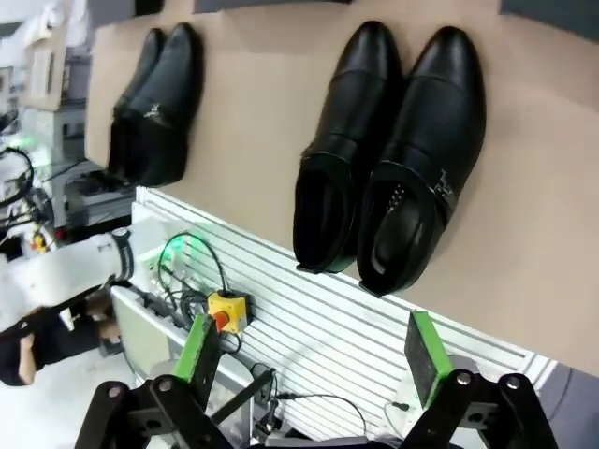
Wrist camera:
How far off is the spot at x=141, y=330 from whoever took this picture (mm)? about 956 millimetres
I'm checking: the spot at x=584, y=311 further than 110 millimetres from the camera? yes
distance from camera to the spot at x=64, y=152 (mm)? about 1396 millimetres
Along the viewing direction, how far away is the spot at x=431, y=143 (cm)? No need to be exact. about 27 centimetres
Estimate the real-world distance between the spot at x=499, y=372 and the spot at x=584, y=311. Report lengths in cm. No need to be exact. about 24 centimetres
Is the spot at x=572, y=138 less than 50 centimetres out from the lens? yes
